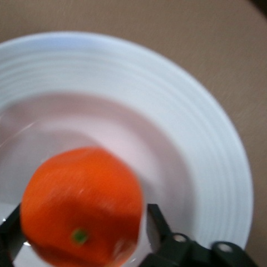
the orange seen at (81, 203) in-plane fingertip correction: 0.000 metres left, 0.033 metres up
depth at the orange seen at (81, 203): 0.107 metres
